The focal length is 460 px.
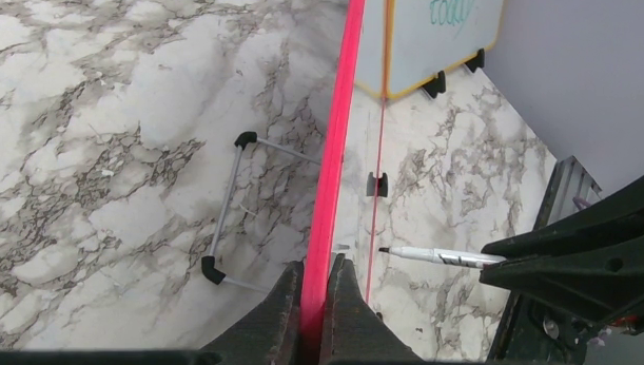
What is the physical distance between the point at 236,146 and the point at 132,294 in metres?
0.170

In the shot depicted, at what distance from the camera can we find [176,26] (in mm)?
470

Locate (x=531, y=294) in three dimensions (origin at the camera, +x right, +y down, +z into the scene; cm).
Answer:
(13.7, 7.3, 28.6)

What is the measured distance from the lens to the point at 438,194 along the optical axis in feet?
1.916

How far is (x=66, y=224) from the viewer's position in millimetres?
331

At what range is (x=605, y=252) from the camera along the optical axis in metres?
0.245

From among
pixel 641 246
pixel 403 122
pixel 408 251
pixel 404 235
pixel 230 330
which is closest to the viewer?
pixel 230 330

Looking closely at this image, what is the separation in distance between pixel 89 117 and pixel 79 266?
4.91 inches

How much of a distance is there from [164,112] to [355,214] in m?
0.212

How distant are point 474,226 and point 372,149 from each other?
18.1cm

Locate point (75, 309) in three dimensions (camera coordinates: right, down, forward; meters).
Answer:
(-0.167, 0.086, 0.309)

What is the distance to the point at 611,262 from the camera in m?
0.241

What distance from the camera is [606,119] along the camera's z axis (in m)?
0.779

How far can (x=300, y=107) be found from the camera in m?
0.515

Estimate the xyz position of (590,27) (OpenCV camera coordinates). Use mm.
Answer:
(432, -248, 726)

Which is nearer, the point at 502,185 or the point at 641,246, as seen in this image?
the point at 641,246

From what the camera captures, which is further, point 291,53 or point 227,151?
point 291,53

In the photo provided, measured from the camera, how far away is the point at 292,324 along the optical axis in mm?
93

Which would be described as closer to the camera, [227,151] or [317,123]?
[227,151]

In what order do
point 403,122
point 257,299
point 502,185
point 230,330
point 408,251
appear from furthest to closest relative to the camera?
point 502,185 → point 403,122 → point 257,299 → point 408,251 → point 230,330

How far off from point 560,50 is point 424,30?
0.325 m

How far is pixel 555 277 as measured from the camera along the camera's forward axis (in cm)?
26.8

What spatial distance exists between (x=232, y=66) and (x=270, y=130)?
78 mm
